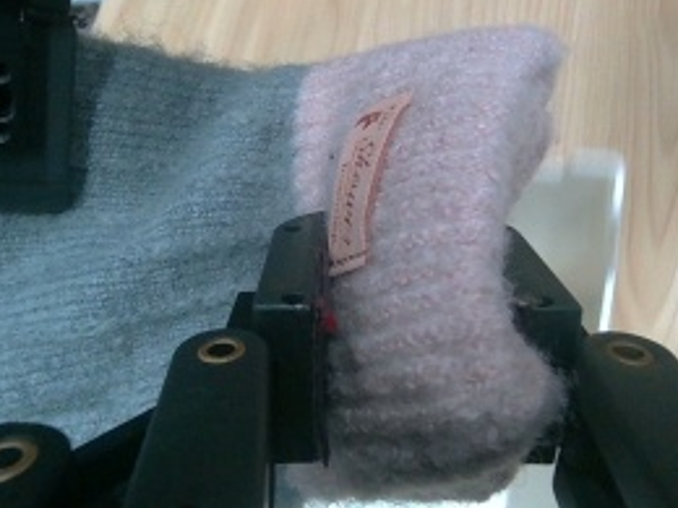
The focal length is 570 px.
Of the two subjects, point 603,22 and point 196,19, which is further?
point 196,19

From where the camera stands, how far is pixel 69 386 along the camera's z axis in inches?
4.12

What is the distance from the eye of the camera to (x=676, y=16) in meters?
0.305

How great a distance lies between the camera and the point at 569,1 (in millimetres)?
334

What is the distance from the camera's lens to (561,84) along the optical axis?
0.321 metres

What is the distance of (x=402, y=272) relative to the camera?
3.36 inches

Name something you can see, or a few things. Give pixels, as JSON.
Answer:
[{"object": "knitted glove", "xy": [176, 233]}]

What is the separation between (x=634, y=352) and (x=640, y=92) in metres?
0.278

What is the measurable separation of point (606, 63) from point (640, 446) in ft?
1.018

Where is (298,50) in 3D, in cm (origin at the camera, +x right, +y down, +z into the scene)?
(-2.9, -14.8, 41.0)

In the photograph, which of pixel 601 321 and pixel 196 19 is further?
pixel 196 19

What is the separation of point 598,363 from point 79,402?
89mm

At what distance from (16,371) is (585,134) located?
294mm

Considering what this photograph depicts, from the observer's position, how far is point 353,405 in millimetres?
85

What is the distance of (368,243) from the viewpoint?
0.296ft

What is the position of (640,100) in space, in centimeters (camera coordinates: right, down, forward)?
(16.1, -8.2, 30.0)

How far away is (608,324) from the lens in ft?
0.902
